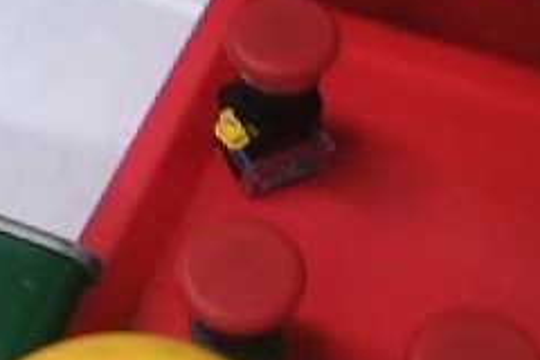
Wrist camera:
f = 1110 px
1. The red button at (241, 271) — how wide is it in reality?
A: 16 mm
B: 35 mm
B: 35 mm
